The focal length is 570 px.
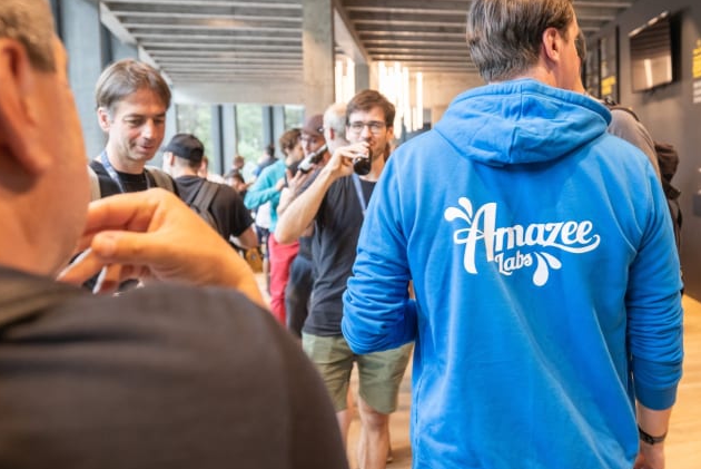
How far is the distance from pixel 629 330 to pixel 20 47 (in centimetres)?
122

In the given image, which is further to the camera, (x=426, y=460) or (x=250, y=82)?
(x=250, y=82)

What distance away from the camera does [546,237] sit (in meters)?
1.12

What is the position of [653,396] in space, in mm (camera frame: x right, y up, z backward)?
(684, -361, -1283)

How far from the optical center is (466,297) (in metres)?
1.16

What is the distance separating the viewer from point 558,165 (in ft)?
3.69

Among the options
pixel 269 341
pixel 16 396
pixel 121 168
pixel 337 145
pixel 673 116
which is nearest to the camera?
pixel 16 396

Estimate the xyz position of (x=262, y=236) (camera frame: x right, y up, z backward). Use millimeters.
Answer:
(-1113, -10, -7423)

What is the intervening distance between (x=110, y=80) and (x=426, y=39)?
9.74 m

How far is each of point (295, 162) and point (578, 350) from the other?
13.2 feet

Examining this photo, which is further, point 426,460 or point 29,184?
point 426,460

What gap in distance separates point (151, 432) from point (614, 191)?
100cm

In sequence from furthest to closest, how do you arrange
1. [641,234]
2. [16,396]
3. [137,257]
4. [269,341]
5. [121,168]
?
[121,168] > [641,234] > [137,257] > [269,341] > [16,396]

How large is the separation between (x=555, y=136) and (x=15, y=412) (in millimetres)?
982

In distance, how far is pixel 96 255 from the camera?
2.03 feet

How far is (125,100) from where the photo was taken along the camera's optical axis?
80.7 inches

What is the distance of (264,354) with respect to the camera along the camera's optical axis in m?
0.42

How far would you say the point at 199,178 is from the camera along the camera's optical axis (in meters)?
2.90

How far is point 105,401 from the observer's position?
0.38 meters

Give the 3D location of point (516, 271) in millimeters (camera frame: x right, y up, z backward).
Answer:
(336, -72, -1143)

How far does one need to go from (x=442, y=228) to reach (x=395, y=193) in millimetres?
133

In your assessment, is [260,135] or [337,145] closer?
[337,145]

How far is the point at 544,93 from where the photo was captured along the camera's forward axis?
1.11 m
